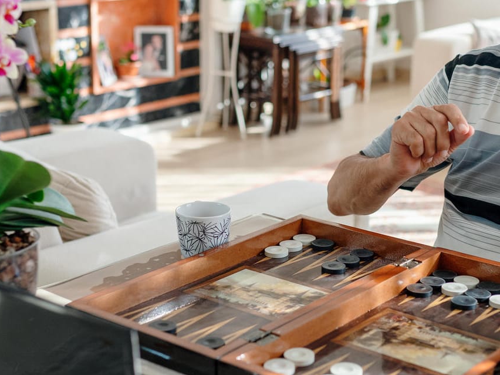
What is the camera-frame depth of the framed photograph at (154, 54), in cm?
489.8
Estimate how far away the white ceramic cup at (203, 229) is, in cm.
138.0
